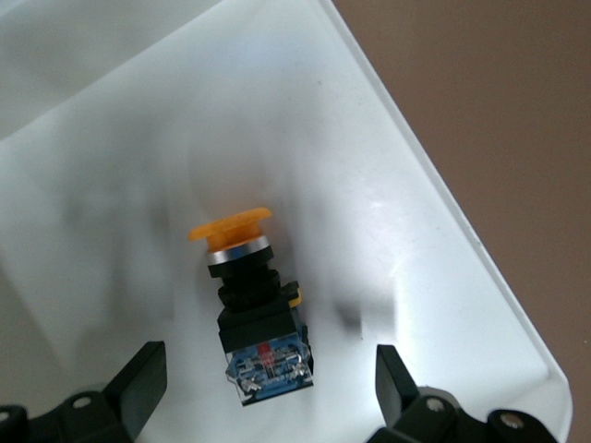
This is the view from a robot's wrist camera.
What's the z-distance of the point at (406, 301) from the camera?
7.2 inches
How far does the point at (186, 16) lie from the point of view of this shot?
7.2 inches
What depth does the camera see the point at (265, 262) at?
6.4 inches
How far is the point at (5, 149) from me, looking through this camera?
7.5 inches
